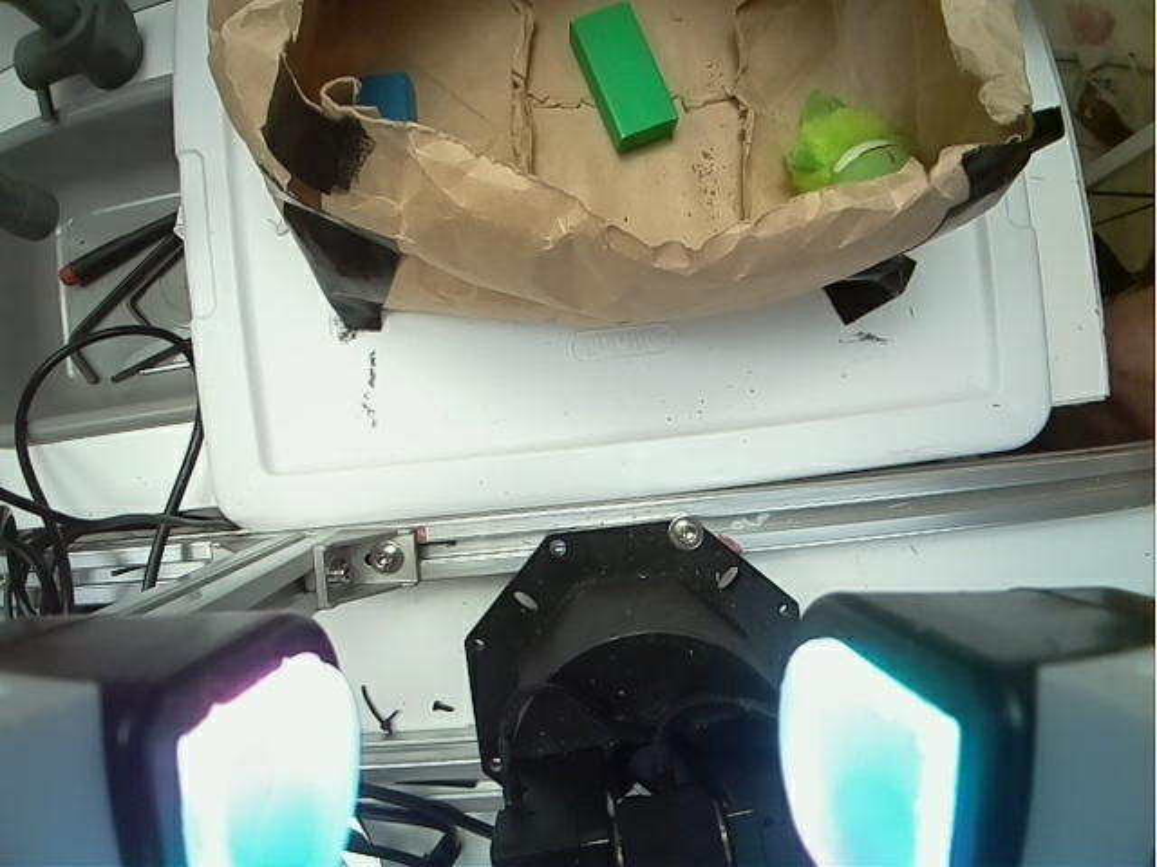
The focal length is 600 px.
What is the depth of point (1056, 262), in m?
0.272
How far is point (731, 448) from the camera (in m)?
0.281
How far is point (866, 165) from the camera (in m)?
0.236
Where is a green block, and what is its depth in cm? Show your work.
Location: (624, 74)
Edges: (591, 91), (656, 63)
Span in the image = √((656 - 591)² + (91 - 63)²) = 71 px
Real span ≈ 3.2 cm
Depth = focal length · real span / span in the image = 600 · 3.2 / 71 = 27.0 cm
